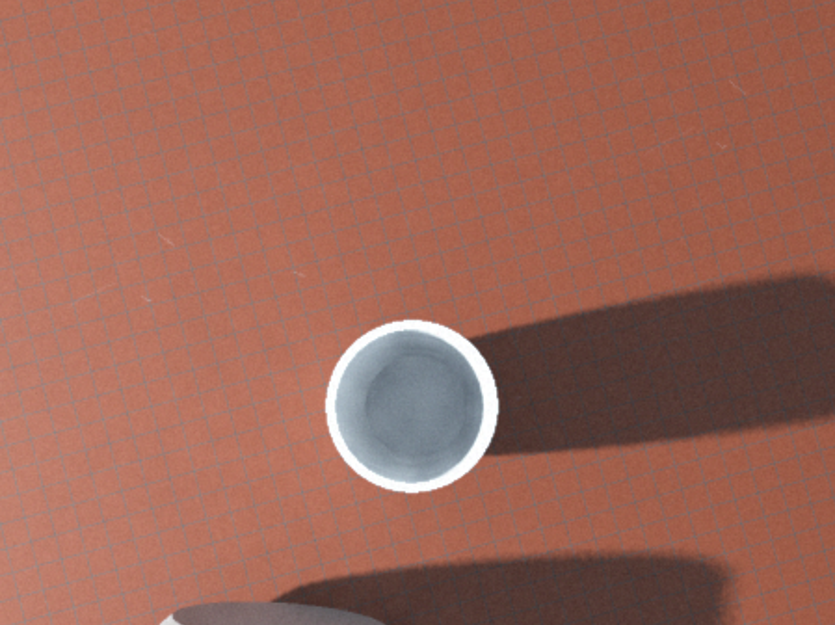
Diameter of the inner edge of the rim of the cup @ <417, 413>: 2.0 inches
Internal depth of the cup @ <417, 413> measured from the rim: 2.9 inches
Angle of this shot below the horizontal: 85°
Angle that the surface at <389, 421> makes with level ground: 0°
